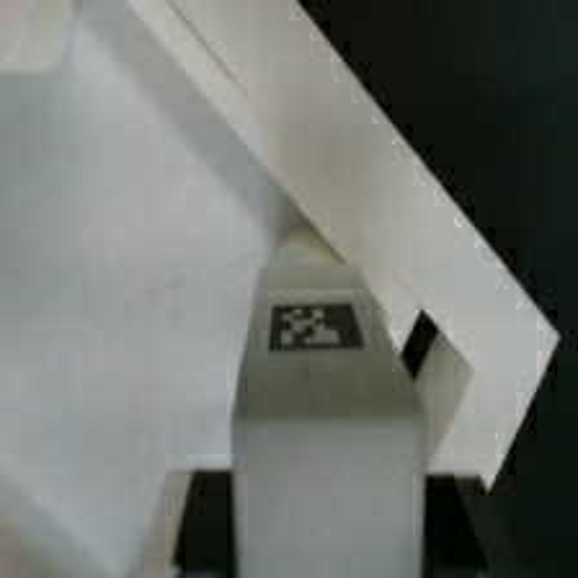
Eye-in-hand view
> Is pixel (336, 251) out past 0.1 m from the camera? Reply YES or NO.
YES
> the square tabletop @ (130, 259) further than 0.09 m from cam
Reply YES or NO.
YES
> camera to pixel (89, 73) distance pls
Roughly 0.145 m
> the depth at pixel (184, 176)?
Roughly 0.150 m
